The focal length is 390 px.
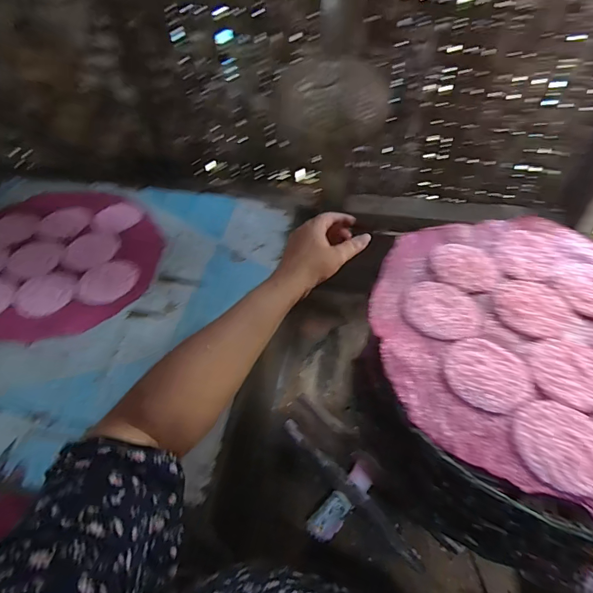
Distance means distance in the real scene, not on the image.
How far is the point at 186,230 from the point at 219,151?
12.69 inches

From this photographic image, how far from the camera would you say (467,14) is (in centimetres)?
62.4

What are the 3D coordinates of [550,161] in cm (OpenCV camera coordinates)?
(52.1, -27.8, 76.7)

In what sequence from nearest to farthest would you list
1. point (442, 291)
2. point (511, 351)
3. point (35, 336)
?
point (511, 351), point (442, 291), point (35, 336)

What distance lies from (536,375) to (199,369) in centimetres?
32.0

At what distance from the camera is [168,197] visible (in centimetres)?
72.1

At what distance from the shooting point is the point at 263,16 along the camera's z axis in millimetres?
662

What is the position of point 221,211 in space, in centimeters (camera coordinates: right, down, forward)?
(-13.7, -15.6, 71.9)

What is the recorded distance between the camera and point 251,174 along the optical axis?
0.935 metres

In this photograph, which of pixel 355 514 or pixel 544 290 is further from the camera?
pixel 355 514

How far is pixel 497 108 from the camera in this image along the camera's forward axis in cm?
73.0

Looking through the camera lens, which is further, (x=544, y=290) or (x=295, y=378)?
(x=295, y=378)

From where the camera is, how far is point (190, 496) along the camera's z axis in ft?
1.302

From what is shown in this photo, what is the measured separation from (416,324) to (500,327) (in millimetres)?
95

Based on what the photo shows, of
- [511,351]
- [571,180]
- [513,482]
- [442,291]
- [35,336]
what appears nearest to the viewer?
[513,482]

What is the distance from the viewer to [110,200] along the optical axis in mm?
753

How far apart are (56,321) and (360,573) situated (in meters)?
0.543

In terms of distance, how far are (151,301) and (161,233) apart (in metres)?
0.147

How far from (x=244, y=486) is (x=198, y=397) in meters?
0.258

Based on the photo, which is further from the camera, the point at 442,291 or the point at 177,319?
the point at 177,319

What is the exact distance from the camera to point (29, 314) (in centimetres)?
56.0

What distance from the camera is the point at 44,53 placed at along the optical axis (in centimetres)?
82.6

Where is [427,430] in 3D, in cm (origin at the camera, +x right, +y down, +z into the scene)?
(11.6, 11.7, 34.5)
